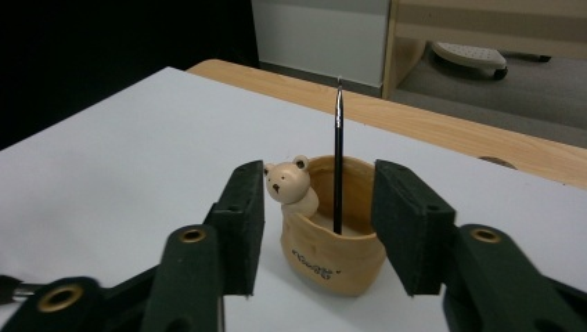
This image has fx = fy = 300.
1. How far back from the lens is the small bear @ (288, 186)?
17.5cm
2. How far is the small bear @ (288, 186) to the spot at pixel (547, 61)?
212.1cm
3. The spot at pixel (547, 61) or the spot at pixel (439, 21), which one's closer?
The spot at pixel (439, 21)
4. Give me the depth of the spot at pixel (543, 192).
27.2cm
